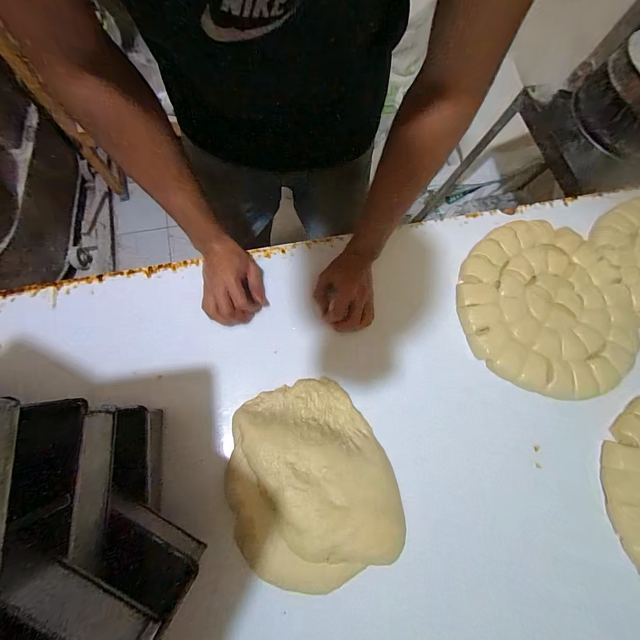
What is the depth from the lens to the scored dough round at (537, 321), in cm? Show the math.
Opposite edges: (457, 316), (638, 316)
True size across the line of sight ≈ 32.8 cm
Size in pixels = 638 − 457 = 181 px
Focal length ≈ 290 px
Depth = focal length × true size ÷ size in pixels = 290 × 32.8 ÷ 181 = 52.6 cm
